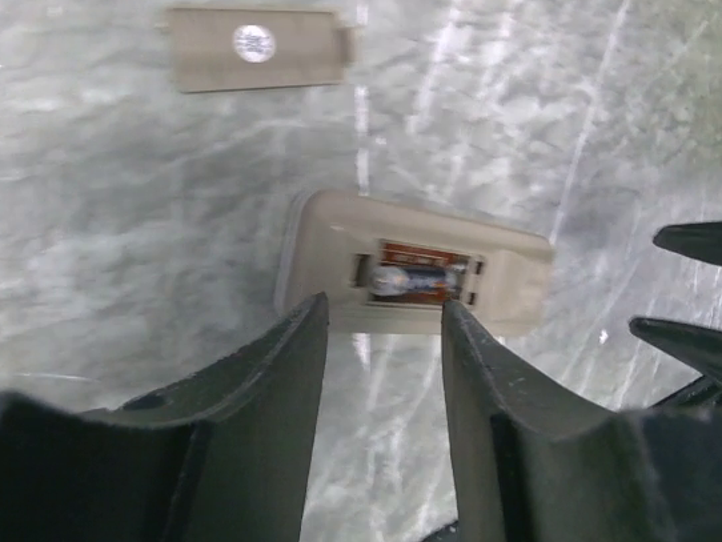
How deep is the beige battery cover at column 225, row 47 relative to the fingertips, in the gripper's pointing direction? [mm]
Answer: 65 mm
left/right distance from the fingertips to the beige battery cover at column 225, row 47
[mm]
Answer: left: 50 mm
